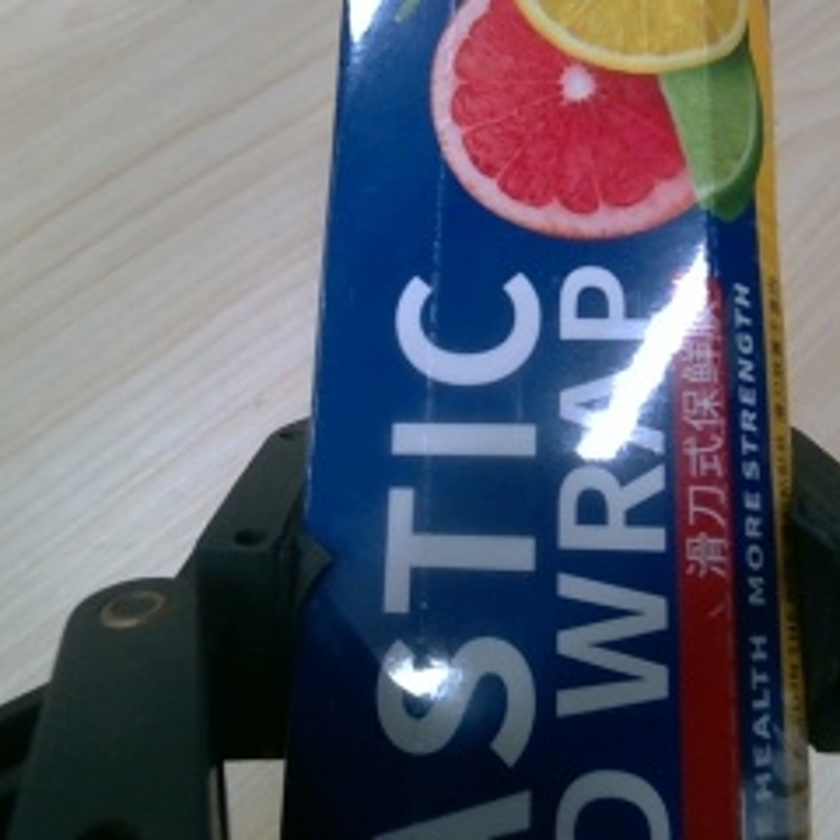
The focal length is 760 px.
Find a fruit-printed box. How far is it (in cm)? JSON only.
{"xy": [551, 670], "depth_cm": 7.2}
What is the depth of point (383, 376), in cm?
7.9
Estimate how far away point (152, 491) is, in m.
0.218
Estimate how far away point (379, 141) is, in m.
0.085
